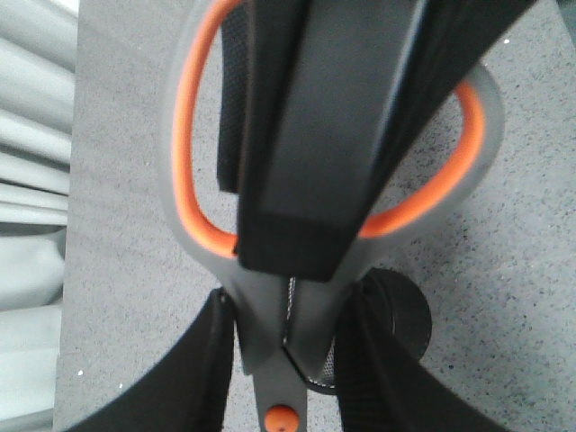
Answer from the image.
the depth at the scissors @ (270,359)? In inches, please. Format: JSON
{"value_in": 5}
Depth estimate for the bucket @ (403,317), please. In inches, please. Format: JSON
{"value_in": 12}
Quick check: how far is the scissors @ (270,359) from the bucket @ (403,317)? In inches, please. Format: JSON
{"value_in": 9}
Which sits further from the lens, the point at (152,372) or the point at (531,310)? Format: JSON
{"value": "point at (531,310)"}
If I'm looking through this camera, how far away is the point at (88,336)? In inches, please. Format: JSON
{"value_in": 22}
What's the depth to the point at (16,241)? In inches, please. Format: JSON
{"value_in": 24}
